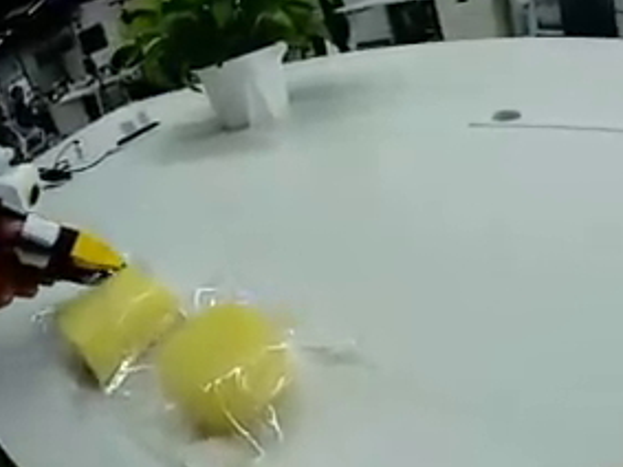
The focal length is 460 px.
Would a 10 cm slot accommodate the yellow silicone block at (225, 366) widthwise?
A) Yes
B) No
A
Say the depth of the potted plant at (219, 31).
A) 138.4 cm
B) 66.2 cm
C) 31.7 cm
B
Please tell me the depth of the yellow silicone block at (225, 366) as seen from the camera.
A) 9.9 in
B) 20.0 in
A
